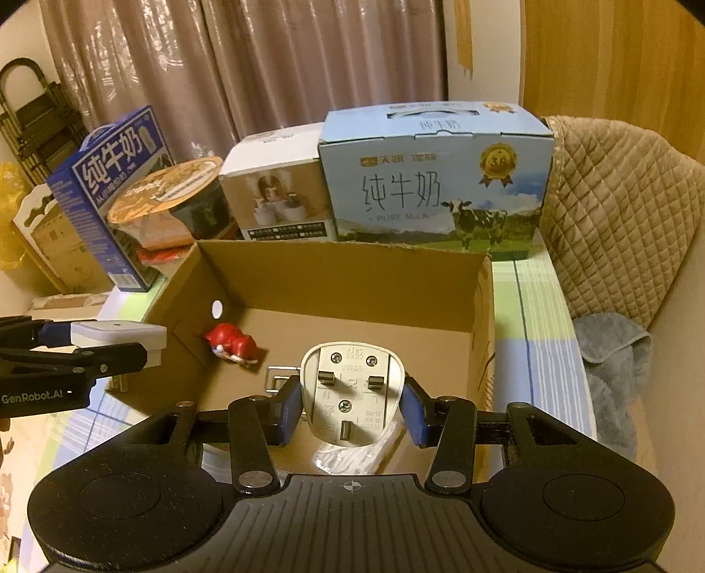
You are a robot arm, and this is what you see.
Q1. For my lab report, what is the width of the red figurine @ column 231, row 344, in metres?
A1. about 0.041m

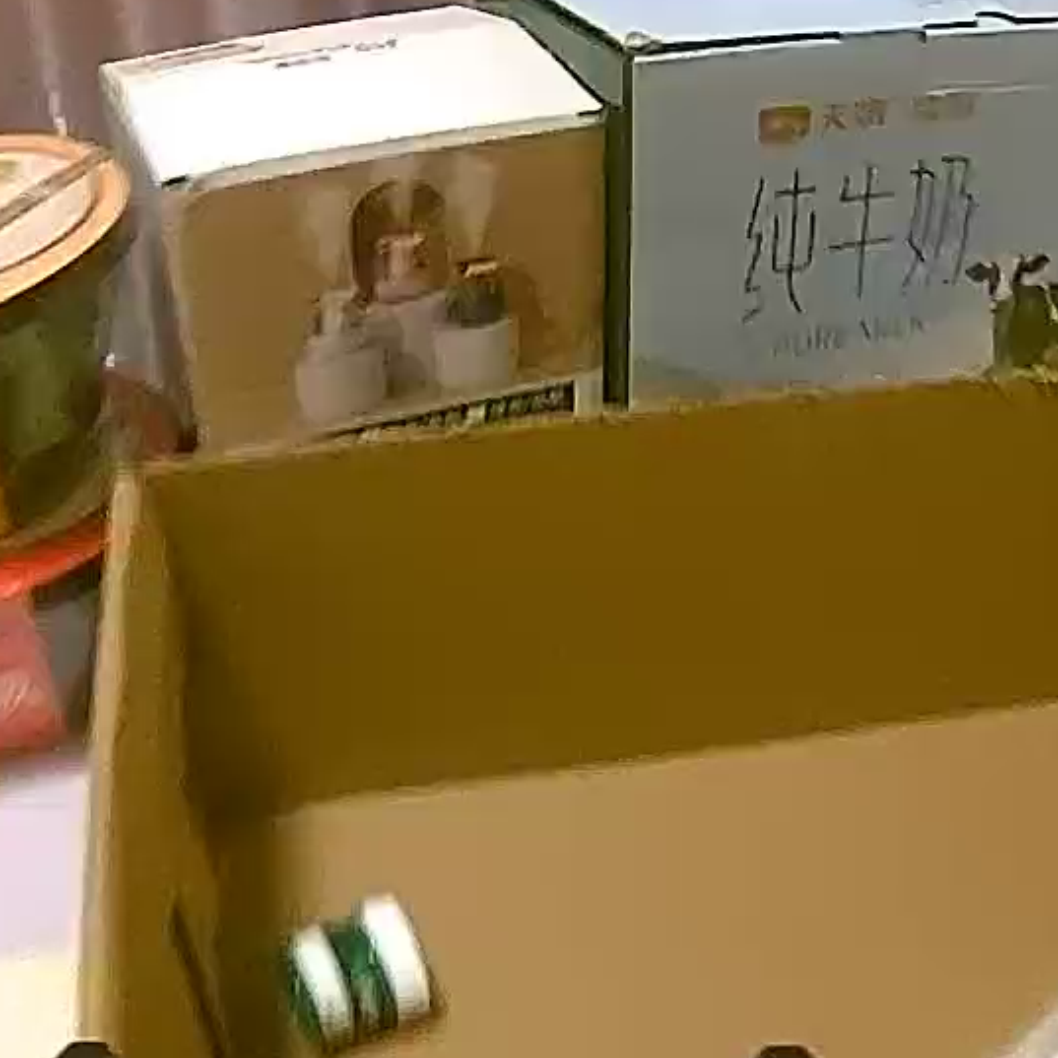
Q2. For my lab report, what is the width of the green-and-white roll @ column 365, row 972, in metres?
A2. about 0.038m

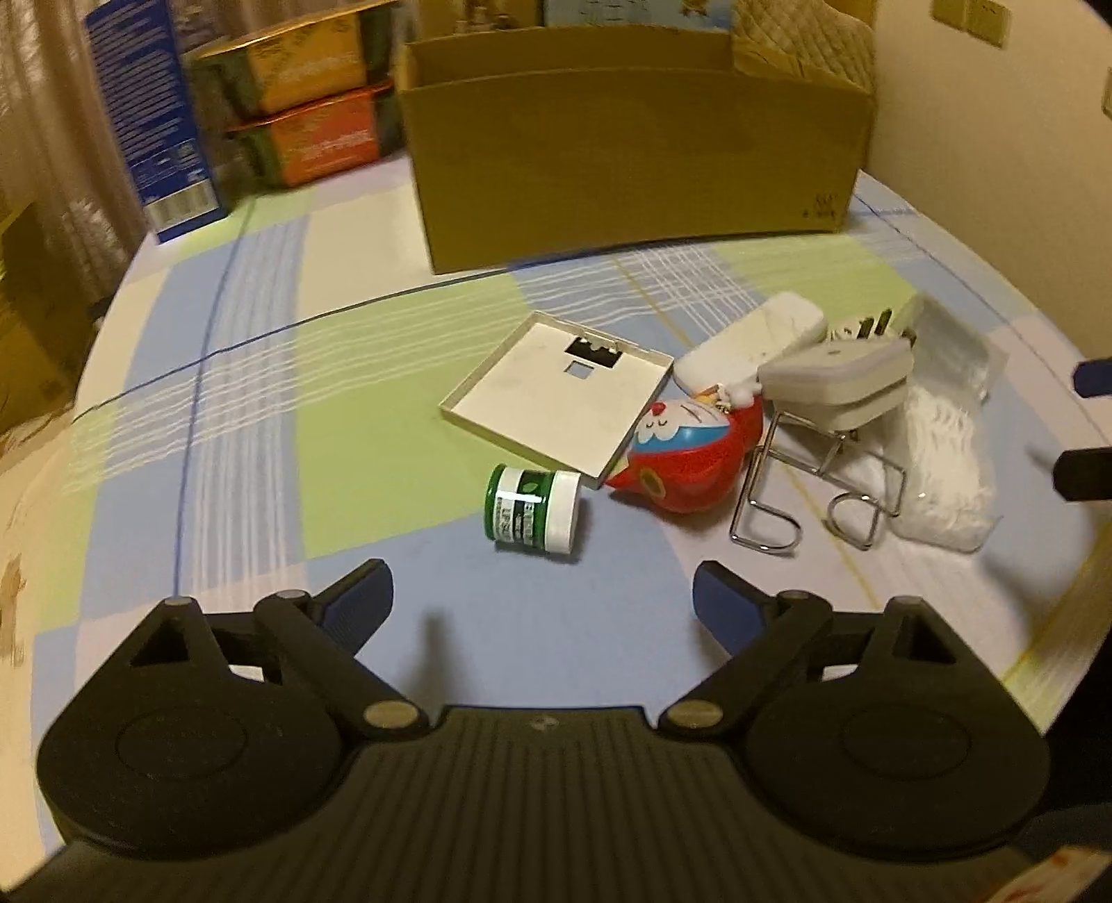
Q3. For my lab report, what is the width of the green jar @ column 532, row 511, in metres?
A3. about 0.035m

